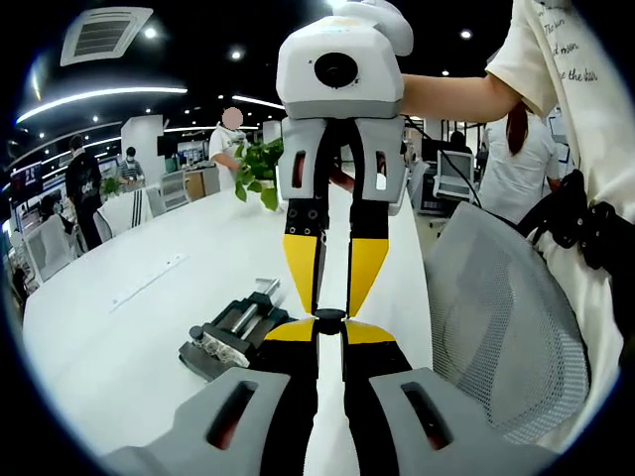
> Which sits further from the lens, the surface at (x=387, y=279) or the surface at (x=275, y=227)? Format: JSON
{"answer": "surface at (x=275, y=227)"}
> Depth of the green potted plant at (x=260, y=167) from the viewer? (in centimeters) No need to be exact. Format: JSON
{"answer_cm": 72}
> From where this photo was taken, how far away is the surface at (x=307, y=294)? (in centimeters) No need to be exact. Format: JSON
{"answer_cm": 12}
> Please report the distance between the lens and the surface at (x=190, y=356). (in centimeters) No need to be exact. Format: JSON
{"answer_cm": 17}
